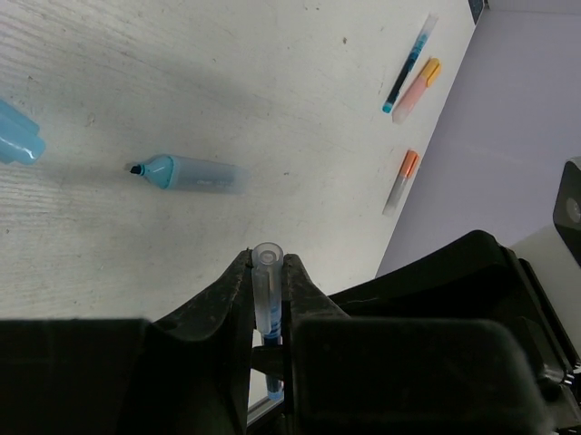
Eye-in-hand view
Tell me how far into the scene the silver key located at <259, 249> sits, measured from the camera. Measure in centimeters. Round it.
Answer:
I can't spot any silver key.
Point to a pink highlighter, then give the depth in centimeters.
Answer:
<413, 93>, 50 centimetres
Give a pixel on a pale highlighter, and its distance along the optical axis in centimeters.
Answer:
<399, 181>, 61 centimetres
